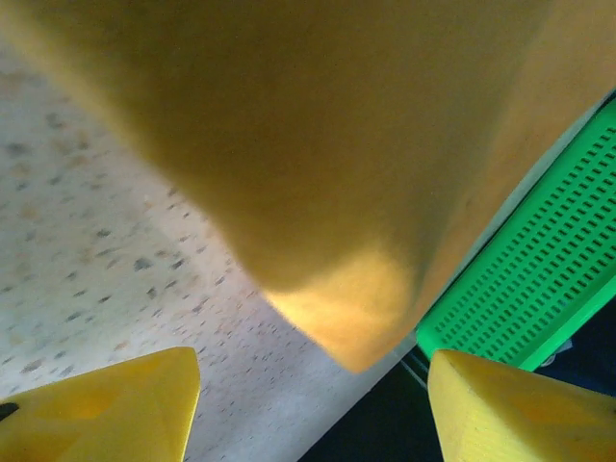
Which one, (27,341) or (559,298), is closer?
(27,341)

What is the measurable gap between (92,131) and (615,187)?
36.3 cm

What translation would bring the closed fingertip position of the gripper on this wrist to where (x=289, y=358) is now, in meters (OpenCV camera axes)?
(-0.011, 0.035, 0.110)

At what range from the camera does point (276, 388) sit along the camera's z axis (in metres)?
0.221

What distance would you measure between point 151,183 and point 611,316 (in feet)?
2.240

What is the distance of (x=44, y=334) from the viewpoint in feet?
0.269

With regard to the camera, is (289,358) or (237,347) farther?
(289,358)

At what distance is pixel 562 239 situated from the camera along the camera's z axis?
312 millimetres

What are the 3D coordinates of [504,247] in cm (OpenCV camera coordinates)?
(18.3, 1.6, 34.6)

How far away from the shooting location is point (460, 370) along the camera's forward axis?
0.252ft

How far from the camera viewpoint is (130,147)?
6.8cm

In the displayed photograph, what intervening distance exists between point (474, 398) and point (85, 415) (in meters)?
0.074

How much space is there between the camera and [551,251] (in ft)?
1.040

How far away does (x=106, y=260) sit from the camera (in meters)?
0.081

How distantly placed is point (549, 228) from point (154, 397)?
352 millimetres

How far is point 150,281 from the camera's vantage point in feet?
0.307

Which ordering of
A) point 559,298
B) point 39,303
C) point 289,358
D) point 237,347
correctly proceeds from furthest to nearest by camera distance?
1. point 559,298
2. point 289,358
3. point 237,347
4. point 39,303

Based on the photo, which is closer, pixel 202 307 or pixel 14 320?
pixel 14 320

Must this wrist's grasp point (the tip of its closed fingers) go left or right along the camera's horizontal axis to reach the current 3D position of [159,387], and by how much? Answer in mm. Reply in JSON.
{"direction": "left", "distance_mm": 30}

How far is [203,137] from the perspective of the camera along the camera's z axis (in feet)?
0.241

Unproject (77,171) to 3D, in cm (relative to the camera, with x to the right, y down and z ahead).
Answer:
(-4.0, -1.0, 6.4)

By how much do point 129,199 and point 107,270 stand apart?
19 millimetres

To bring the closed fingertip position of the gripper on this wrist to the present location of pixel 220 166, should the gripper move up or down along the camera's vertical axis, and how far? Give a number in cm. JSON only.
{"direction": "up", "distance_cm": 4.8}

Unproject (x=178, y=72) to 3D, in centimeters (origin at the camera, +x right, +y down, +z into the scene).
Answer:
(-2.2, -2.7, 6.3)

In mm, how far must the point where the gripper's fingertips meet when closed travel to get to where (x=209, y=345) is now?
56

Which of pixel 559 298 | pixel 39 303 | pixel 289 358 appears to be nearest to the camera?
pixel 39 303

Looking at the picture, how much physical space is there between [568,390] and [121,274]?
3.73 inches
